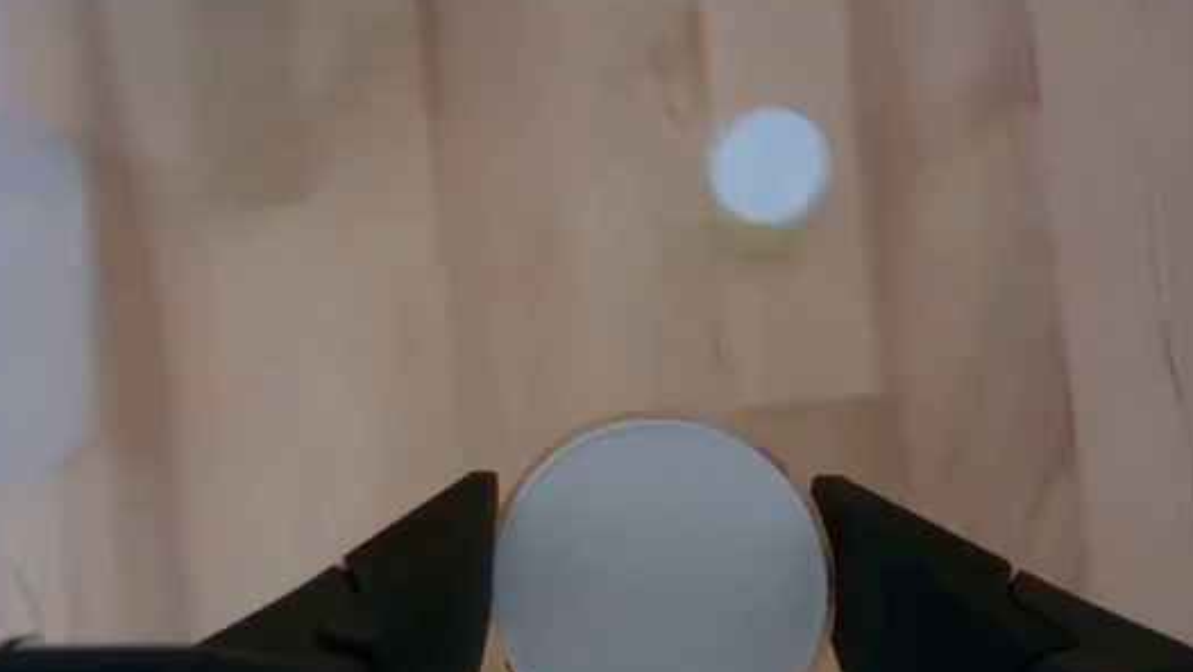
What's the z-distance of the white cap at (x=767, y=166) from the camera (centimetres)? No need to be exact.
17 centimetres
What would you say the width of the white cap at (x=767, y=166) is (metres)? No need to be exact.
0.03 metres
